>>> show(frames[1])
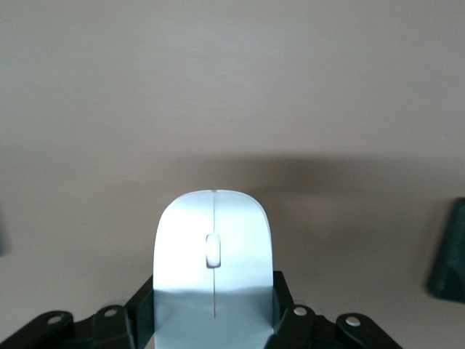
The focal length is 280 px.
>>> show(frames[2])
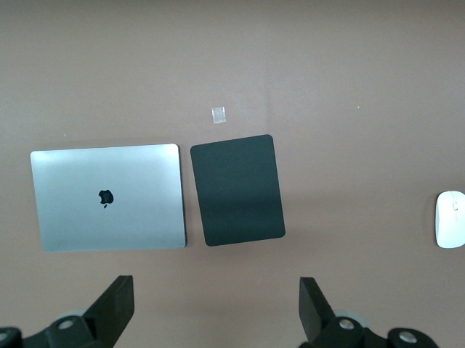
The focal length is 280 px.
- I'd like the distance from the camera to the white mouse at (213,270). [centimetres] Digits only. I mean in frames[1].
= 13.6
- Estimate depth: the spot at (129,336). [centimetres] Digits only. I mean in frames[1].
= 9.4
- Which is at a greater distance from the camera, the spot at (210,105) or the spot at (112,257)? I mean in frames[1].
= spot at (112,257)
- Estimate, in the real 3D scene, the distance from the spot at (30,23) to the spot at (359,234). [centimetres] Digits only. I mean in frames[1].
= 31.5
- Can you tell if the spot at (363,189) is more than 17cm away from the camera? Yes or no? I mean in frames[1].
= yes
